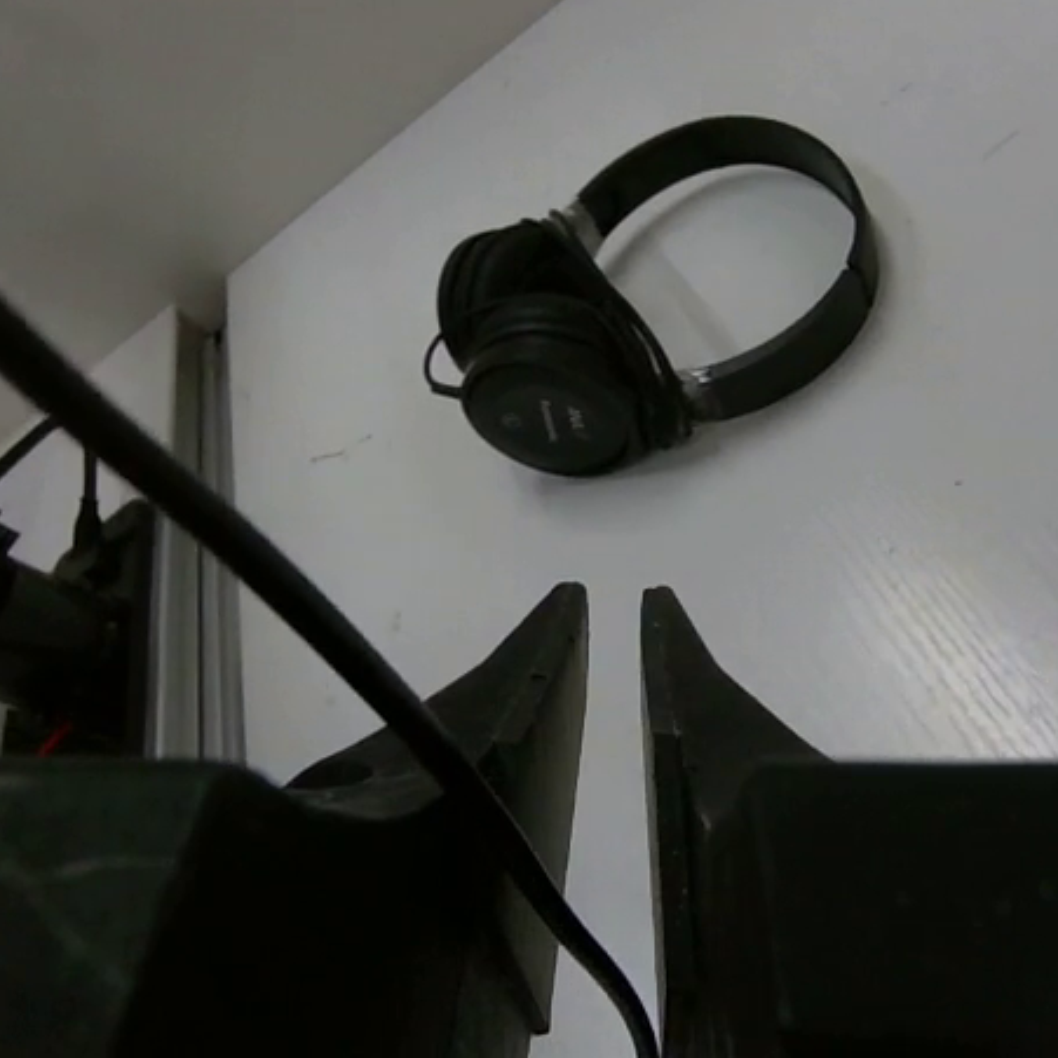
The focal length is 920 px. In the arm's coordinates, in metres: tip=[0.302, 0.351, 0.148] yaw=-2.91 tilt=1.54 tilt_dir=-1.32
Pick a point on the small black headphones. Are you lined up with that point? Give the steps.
Small black headphones: pixel (571, 390)
Going straight down, the gripper lands at: (861, 831)
Gap right in the image ≈ -0.066 m
Gap up in the image ≈ 0.143 m
Image right, in the arm's axes = (cos(yaw), sin(yaw)) = (cos(-2.91), sin(-2.91)) = (-0.973, -0.230)
Image up, in the arm's axes = (-sin(yaw), cos(yaw)) = (0.230, -0.973)
Move = gap right · image right + gap up · image up = -0.066 · (-0.973, -0.230) + 0.143 · (0.230, -0.973) = (0.097, -0.124) m
Goal = tip + move = (0.302, 0.351) + (0.097, -0.124) = (0.399, 0.227) m
Distance to move = √(0.097² + (-0.124)²) = 0.157 m
Lined up (within 0.02 m)? 0.157 ≥ 0.02, so no
